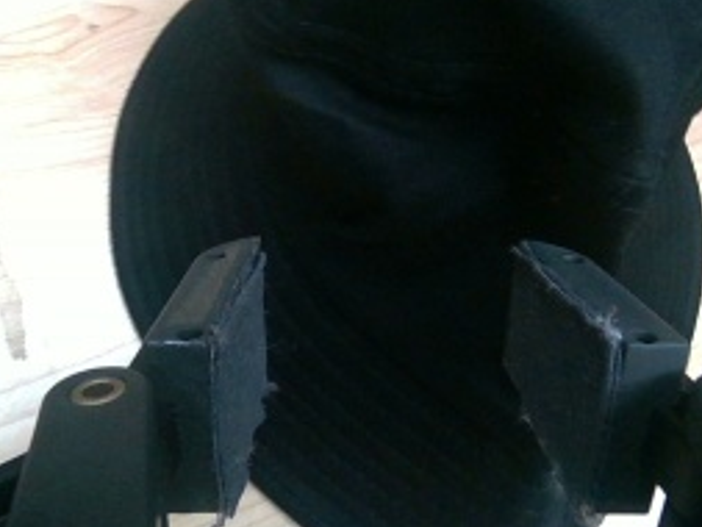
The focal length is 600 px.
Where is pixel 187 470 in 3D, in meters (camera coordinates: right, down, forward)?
(-0.021, 0.027, 0.078)

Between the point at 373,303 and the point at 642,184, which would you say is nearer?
the point at 642,184

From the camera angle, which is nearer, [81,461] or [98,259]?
[81,461]

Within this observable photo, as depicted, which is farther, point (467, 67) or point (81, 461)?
point (467, 67)

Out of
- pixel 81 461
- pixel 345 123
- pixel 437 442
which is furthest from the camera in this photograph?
pixel 437 442

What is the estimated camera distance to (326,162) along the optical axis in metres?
0.156

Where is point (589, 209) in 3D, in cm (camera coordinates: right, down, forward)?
(3.9, -0.9, 9.9)

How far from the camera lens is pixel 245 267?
0.096m

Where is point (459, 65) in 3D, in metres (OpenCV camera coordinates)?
(0.022, -0.041, 0.125)

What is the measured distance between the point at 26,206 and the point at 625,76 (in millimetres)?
218

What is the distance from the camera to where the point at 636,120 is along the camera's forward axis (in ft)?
0.340

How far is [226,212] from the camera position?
0.237m

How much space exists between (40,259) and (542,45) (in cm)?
19.6

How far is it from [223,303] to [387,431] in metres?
0.142

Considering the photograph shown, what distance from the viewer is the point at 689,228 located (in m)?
0.267

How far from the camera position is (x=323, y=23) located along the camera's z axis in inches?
5.30

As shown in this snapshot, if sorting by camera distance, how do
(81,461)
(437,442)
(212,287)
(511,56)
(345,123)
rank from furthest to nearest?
(437,442) > (345,123) > (511,56) > (212,287) > (81,461)

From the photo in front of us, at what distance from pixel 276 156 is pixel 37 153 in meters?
0.098

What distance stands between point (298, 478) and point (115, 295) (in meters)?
0.096

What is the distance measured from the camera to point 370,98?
0.466ft

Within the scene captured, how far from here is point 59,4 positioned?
271mm

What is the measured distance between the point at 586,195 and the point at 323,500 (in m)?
0.147

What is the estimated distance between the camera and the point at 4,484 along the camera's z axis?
66 mm
